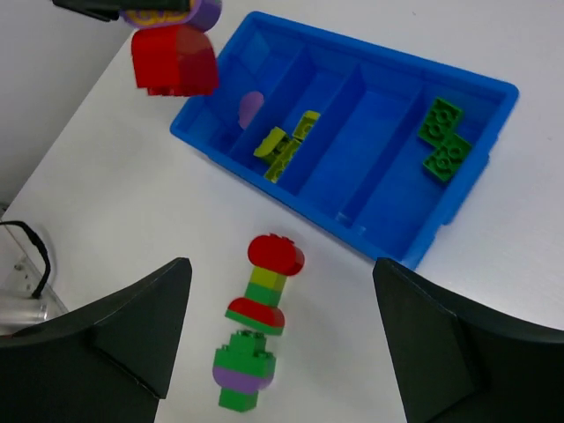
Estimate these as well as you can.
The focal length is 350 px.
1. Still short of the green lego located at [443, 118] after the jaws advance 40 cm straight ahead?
no
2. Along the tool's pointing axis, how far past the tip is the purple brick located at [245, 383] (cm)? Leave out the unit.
2.6
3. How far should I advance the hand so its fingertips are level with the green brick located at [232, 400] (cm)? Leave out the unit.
1.2
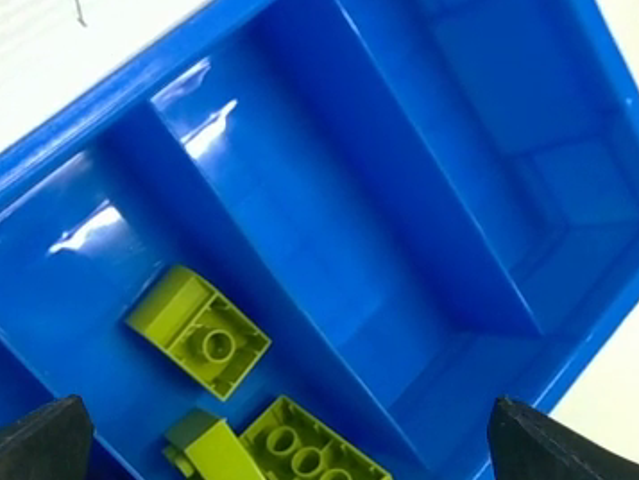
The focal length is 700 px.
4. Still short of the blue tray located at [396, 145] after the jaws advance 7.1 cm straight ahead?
yes
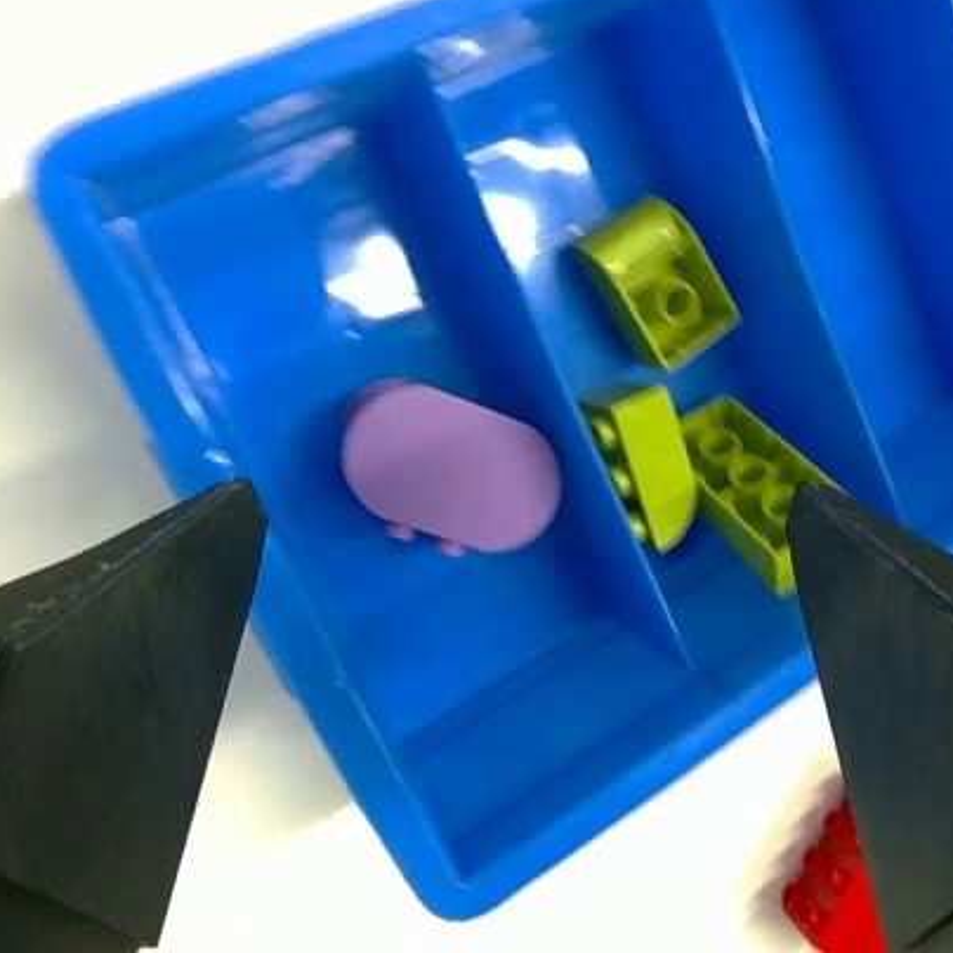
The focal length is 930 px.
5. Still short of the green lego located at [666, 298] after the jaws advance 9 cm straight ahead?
yes
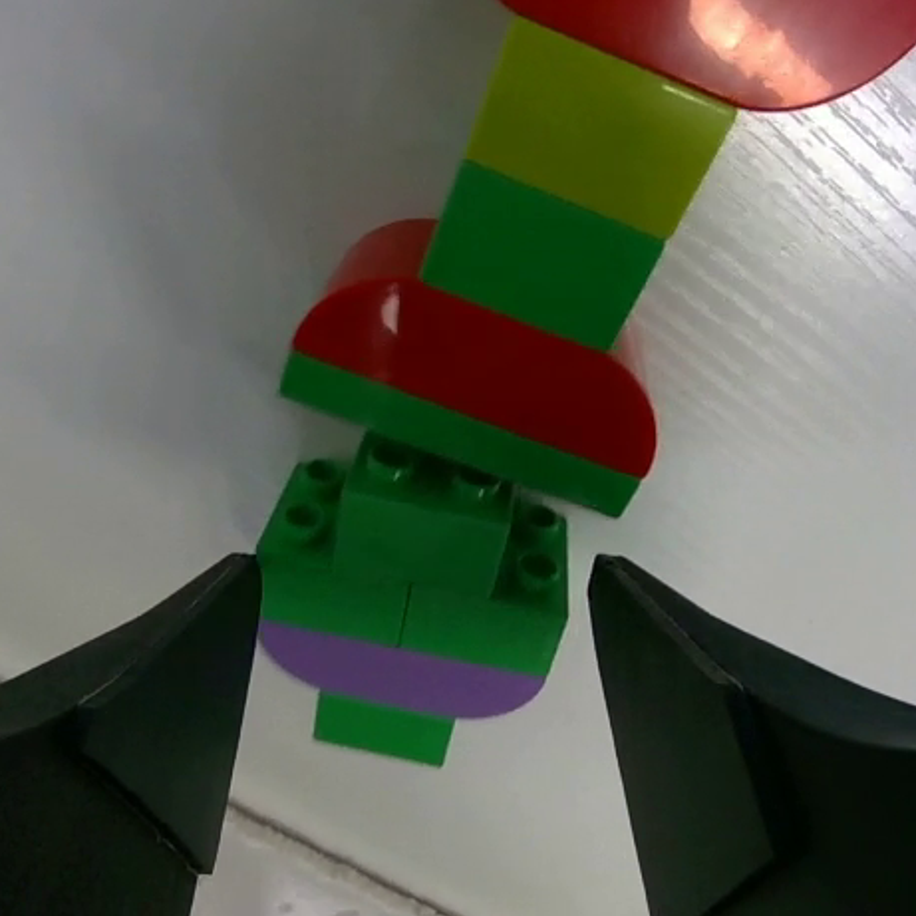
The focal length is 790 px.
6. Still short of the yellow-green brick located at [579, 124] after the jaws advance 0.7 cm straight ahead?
yes
